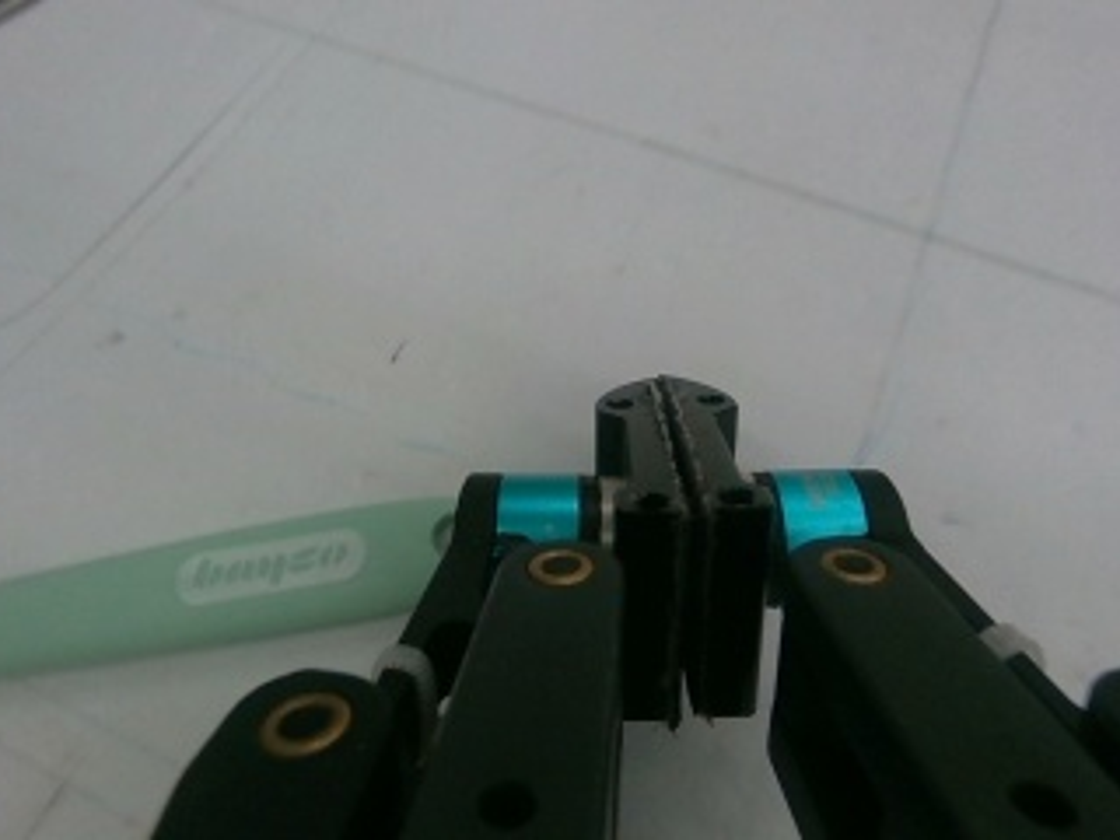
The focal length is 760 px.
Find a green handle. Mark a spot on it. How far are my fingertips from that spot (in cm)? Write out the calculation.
Where the fingertips would meet: at (639, 478), depth ~ 11.2 cm
Green handle: at (103, 607), depth ~ 10.2 cm
Forward = object depth - fingertip depth = 10.2 - 11.2 = -1.0 cm
Right of the fingertips ~ -7.3 cm
Down from the fingertips ~ 1.7 cm
Distance = sqrt(forward**2 + right**2 + down**2) = sqrt((-1.0)**2 + (-7.3)**2 + 1.7**2) = 7.6 cm
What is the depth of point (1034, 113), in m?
0.147
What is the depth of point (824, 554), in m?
0.066
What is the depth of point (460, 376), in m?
0.119
